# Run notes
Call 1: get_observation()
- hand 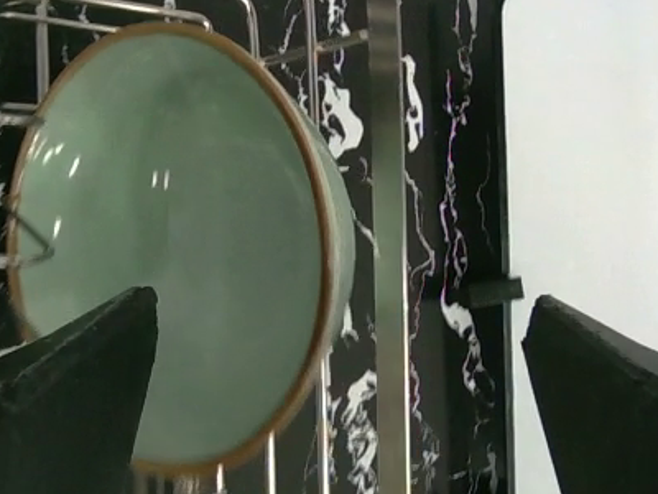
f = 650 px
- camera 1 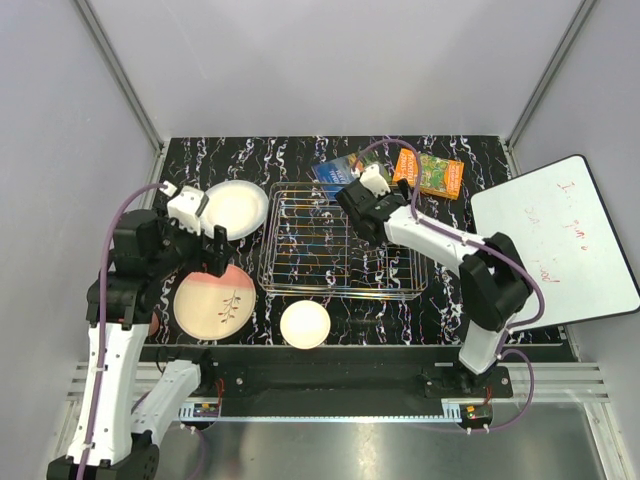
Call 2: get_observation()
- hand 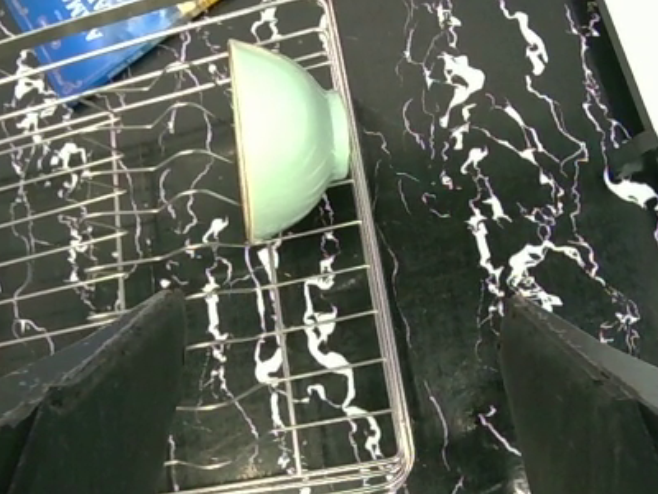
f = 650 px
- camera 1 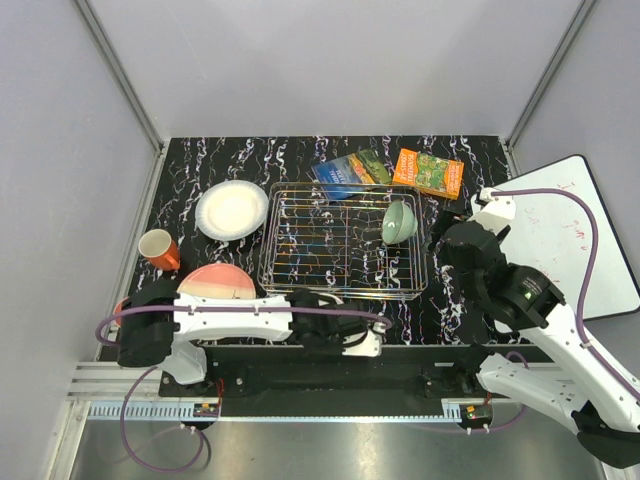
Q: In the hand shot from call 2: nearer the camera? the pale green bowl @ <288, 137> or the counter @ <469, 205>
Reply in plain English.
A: That's the pale green bowl.
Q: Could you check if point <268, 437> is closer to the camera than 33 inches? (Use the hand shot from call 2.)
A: yes
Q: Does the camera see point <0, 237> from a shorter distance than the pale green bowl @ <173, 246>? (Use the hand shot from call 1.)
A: no
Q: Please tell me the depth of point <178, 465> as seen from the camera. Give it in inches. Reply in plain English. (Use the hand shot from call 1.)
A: Somewhere near 7.0 inches.
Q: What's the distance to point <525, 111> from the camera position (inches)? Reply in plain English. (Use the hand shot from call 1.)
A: About 14.3 inches.
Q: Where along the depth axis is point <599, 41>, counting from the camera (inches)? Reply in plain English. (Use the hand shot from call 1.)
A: The camera is 14.2 inches from point <599, 41>.
